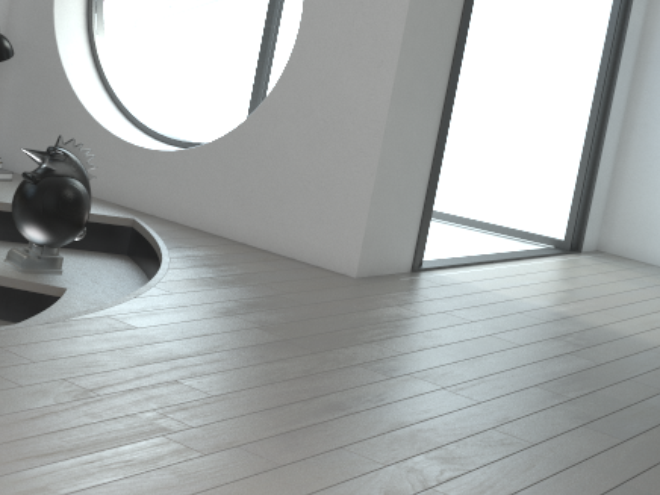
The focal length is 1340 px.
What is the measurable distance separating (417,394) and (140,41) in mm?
22936

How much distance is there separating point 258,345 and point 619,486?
3.87 feet

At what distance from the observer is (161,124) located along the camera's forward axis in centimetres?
2628

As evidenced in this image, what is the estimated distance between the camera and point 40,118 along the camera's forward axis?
21.8 ft

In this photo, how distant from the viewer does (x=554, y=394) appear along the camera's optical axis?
450 centimetres

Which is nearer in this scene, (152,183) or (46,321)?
(46,321)

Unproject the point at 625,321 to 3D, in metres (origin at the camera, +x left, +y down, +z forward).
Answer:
(-1.27, 0.31, 6.12)

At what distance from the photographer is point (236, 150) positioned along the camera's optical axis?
607 centimetres

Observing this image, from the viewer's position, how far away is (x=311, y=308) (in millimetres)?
5007

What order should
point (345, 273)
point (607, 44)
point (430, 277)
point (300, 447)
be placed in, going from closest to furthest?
1. point (300, 447)
2. point (345, 273)
3. point (430, 277)
4. point (607, 44)

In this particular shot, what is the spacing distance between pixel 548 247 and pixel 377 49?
2728 millimetres

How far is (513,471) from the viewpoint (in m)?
3.57

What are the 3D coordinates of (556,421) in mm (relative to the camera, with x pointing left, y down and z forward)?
(-655, 502, 4161)

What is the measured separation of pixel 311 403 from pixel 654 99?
5023mm

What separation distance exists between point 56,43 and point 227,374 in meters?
3.22

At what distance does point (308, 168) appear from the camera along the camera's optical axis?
19.3 feet

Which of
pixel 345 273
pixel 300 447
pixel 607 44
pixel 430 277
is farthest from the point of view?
pixel 607 44

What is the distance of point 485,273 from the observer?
6647 millimetres

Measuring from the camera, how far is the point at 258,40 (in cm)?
2591

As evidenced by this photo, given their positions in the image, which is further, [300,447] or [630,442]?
[630,442]

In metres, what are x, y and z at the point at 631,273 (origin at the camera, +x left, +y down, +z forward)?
(-1.64, 0.12, 7.70)

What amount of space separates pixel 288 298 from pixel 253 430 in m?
1.69

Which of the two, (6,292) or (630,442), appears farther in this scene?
(6,292)
